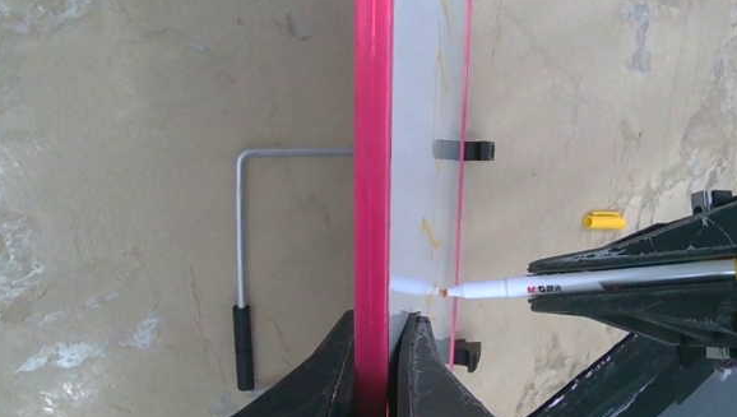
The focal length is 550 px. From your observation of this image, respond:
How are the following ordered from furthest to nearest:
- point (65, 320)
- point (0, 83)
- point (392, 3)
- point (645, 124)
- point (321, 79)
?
point (645, 124), point (321, 79), point (65, 320), point (0, 83), point (392, 3)

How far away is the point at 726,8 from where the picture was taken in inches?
19.11

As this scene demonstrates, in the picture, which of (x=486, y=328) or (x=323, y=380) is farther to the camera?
(x=486, y=328)

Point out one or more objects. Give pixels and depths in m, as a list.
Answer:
- white pen [610, 282]: 0.219 m

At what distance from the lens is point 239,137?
0.320 m

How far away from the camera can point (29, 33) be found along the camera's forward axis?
271 mm

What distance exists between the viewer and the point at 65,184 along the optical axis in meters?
0.288

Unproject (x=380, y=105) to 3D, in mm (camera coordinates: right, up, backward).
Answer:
(2, 17, -91)

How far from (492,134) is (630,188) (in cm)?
16.7

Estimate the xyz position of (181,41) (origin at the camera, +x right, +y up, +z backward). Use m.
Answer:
(-0.097, 0.087, -0.299)

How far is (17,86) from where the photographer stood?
0.273 meters

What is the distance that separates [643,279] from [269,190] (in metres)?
0.212

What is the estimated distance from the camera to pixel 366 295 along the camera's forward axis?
0.325 feet

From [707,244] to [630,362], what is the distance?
36.9cm

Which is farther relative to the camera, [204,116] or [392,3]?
[204,116]

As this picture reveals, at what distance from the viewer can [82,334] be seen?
30.3cm

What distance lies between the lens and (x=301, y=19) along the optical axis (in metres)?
0.323

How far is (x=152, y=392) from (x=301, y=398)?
274 millimetres
